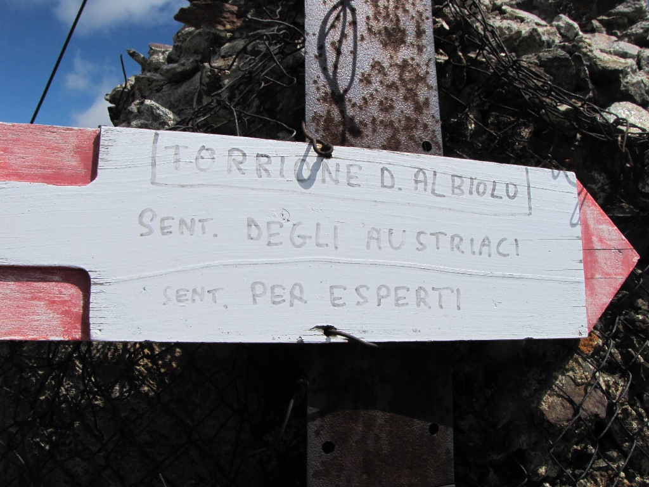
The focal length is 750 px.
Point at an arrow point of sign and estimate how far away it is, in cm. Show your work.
Position in the image: (601, 256)
Edges: (579, 182), (591, 329)
Size in pixels = √((591 − 579)² + (329 − 182)²) = 147 px
Physical size ≈ 13.0 cm
Depth = focal length × physical size ÷ size in pixels = 750 × 13.0 ÷ 147 = 66.3 cm
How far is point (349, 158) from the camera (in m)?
0.589
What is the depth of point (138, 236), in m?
0.541
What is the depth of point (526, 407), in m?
0.673
